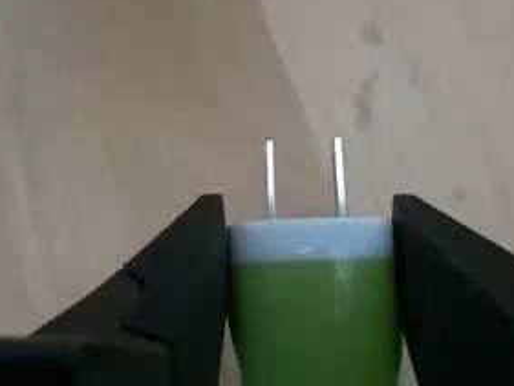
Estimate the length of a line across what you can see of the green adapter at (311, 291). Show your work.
Physical size ≈ 2.5 cm
Edges: (231, 291), (394, 291)
Size in the image = 394 - 231 = 163 px
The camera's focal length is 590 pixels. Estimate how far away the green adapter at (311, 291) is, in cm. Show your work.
Distance from the camera = focal length · physical size / size in the image = 590 · 2.5 / 163 = 9.0 cm
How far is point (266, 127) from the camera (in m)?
0.136
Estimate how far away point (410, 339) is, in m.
0.092
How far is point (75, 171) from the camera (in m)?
0.134
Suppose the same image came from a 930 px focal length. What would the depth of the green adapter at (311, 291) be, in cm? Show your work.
Distance from the camera = focal length · physical size / size in the image = 930 · 2.5 / 163 = 14.3 cm
